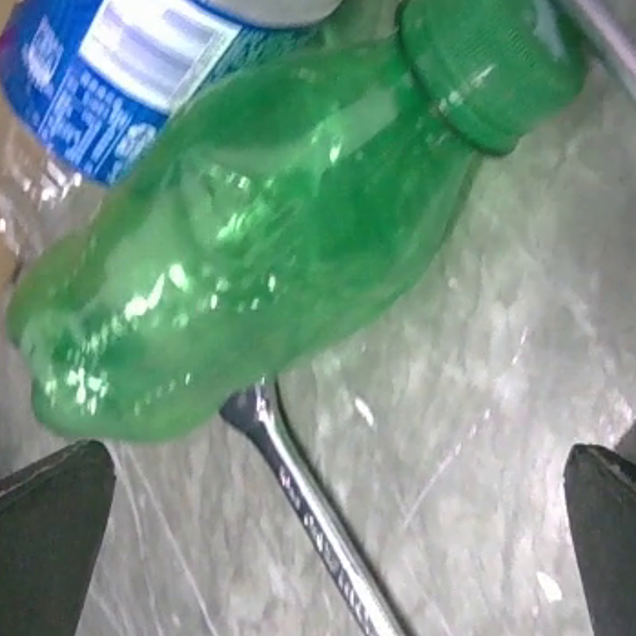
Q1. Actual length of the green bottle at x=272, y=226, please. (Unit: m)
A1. 0.130 metres

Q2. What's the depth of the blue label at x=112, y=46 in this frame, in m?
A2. 0.167 metres

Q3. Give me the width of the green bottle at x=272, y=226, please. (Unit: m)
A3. 0.054 metres

